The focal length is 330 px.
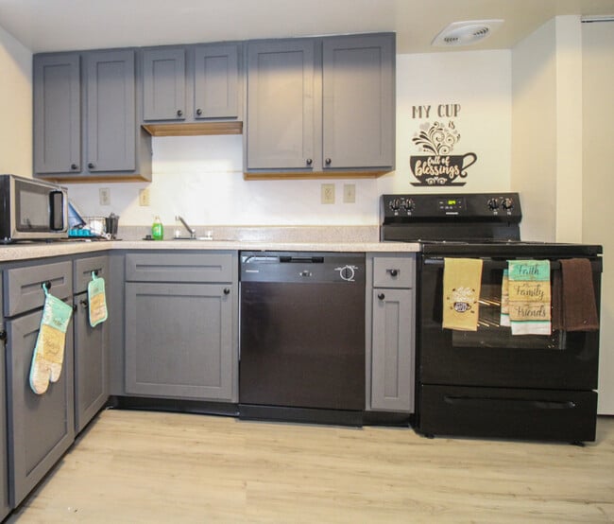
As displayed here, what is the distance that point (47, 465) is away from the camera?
1.22 metres

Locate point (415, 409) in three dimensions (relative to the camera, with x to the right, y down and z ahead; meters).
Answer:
(0.54, 0.73, 1.62)

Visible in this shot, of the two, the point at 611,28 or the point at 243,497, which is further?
the point at 611,28

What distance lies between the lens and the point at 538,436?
1.52 metres

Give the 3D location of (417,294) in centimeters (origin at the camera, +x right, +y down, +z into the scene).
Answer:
(54, 16, 160)

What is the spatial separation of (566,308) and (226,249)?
160 centimetres

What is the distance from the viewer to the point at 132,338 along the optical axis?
1.72 metres

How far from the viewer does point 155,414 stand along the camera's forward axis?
175 centimetres

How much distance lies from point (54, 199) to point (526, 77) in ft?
8.95

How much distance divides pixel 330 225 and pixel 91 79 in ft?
5.73

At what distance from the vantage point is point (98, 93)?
202 centimetres

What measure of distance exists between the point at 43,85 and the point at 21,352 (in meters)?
1.85

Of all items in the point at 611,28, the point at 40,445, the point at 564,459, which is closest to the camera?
the point at 40,445

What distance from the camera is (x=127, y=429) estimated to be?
1.61 meters

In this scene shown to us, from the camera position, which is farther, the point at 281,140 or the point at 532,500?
the point at 281,140

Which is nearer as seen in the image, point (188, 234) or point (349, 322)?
point (349, 322)

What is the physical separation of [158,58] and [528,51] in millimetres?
2237

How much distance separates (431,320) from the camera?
5.09 ft

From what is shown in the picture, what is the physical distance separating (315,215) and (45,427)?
1713 millimetres

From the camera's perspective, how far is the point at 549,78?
1.80 metres

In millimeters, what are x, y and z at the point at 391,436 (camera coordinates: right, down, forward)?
(414, 853, 1594)

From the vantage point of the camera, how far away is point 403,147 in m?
2.18

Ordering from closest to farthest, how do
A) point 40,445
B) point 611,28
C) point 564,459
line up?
point 40,445 → point 564,459 → point 611,28
